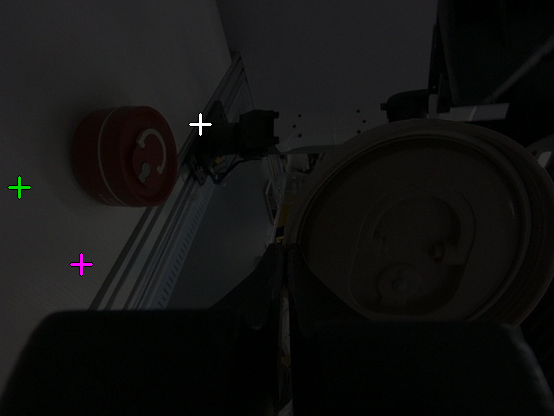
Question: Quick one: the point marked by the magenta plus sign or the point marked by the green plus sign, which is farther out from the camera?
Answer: point marked by the magenta plus sign

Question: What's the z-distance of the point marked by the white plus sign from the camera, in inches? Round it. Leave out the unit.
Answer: 26

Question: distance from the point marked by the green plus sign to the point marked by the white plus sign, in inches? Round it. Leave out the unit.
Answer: 15

